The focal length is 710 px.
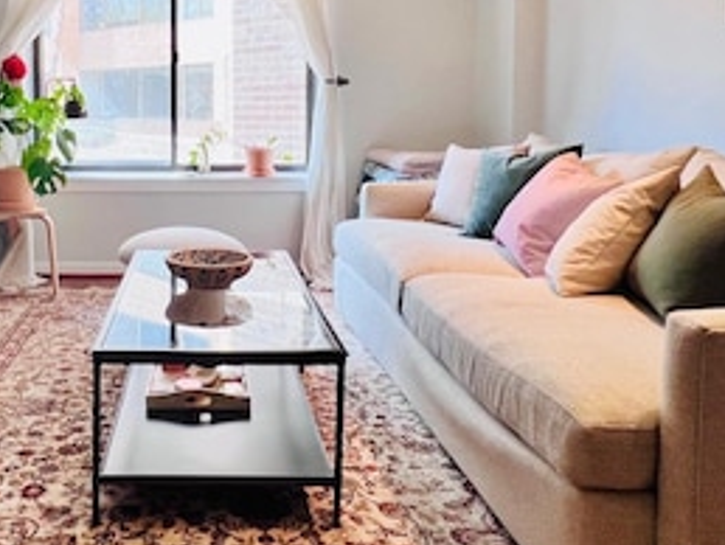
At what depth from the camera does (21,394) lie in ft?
7.87

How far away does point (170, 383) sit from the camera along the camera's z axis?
84.2 inches

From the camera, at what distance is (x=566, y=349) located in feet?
5.98

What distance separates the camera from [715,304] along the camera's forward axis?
2018 mm

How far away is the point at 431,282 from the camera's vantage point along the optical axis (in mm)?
2436

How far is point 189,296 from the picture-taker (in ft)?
7.11

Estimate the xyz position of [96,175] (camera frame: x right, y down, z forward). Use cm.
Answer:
(-164, -59, 409)

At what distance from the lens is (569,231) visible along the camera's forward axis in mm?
2404

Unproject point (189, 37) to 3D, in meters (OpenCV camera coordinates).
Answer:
(-1.08, -1.47, 4.14)

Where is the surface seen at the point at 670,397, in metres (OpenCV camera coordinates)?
(0.52, 0.20, 1.51)

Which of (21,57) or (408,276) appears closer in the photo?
(408,276)

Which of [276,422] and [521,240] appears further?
[521,240]

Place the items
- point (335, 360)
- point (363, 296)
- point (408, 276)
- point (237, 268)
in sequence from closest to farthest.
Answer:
point (335, 360)
point (237, 268)
point (408, 276)
point (363, 296)

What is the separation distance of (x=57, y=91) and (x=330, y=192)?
1.71m

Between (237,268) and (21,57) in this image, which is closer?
(237,268)

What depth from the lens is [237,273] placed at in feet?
6.98

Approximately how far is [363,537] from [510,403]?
1.57ft

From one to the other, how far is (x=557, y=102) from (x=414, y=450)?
2.31m

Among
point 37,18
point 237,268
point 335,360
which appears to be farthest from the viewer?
point 37,18

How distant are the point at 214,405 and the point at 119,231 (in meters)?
2.39

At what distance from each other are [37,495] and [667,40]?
2814mm

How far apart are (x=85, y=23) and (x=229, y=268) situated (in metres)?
2.75

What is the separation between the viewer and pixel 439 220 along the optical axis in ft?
11.3
